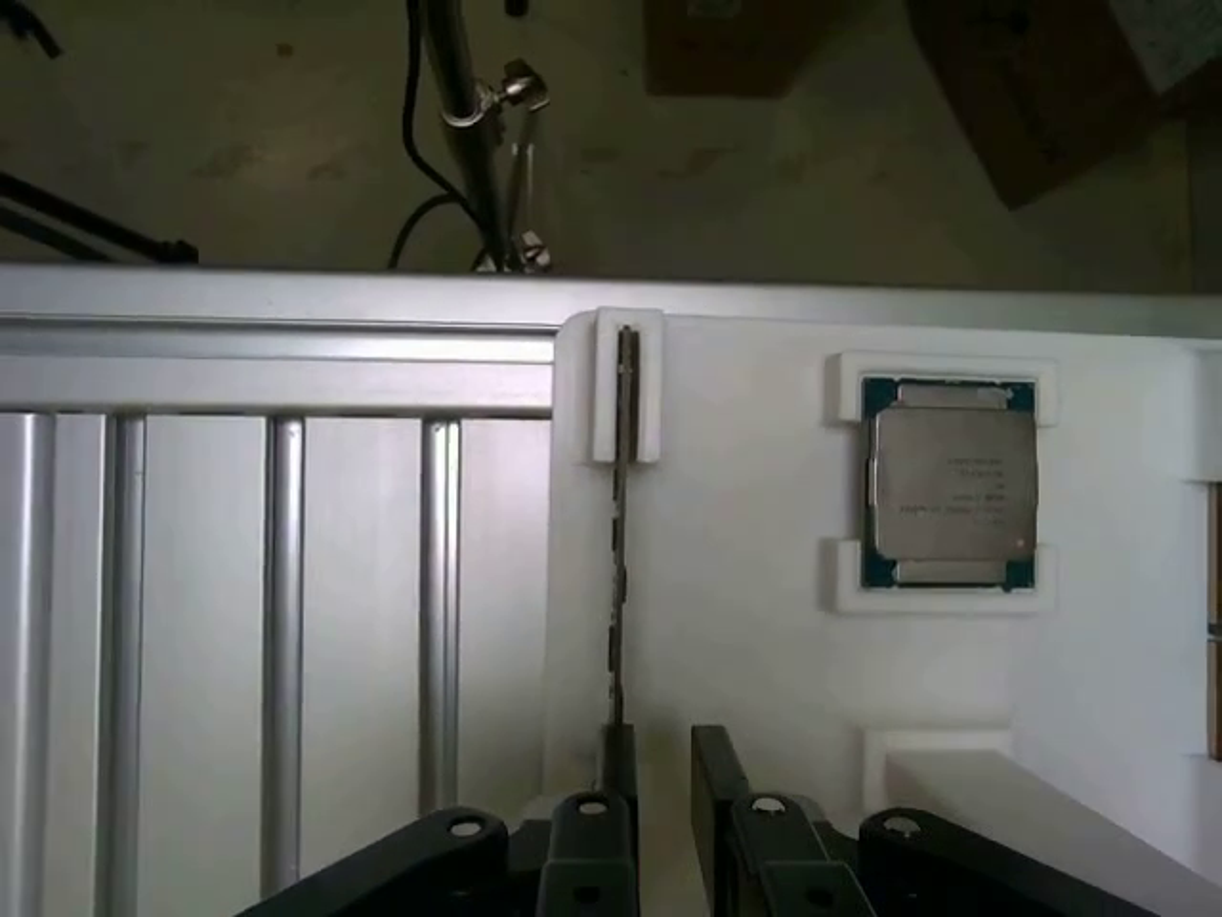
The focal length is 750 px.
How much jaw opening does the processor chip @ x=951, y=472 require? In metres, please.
0.044 metres

